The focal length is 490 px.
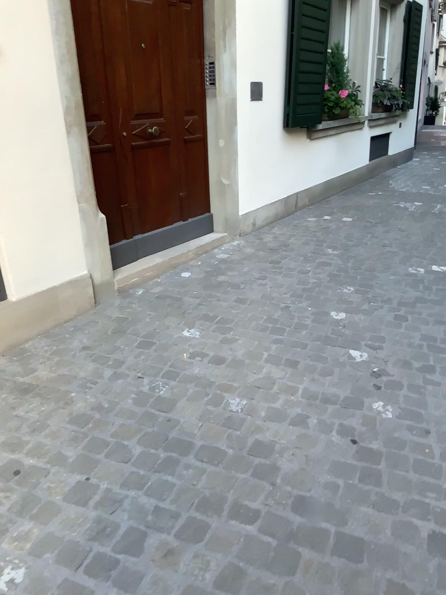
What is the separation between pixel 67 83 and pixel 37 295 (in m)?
1.17

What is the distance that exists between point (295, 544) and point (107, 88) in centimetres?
281

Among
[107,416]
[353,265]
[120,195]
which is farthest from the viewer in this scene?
[353,265]

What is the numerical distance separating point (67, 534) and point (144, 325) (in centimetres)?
142

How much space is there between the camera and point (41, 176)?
262cm

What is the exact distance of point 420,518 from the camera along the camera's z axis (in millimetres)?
1585

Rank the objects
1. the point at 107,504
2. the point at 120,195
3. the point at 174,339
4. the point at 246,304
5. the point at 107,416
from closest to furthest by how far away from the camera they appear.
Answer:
the point at 107,504 < the point at 107,416 < the point at 174,339 < the point at 246,304 < the point at 120,195

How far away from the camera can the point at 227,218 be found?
425 cm

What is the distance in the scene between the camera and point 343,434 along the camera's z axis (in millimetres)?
1969

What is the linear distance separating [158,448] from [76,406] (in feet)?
1.52

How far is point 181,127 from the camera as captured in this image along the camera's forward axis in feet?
12.5

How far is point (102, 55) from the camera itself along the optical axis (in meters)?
3.06

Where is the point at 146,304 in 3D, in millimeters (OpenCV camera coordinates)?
(-475, 85, 3096)

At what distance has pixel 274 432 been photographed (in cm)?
198

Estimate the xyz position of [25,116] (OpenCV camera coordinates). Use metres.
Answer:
(-0.99, -0.88, 2.49)

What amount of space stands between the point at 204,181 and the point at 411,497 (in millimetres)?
3102

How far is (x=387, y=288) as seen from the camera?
3348 millimetres

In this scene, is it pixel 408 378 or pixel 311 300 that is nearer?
pixel 408 378

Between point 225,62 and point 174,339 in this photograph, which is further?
point 225,62

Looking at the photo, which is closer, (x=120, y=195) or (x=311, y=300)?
(x=311, y=300)

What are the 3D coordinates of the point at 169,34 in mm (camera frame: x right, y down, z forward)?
(-374, -1824, 3514)

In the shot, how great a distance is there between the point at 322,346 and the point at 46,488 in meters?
1.52

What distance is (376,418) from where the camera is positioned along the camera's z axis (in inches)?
81.2
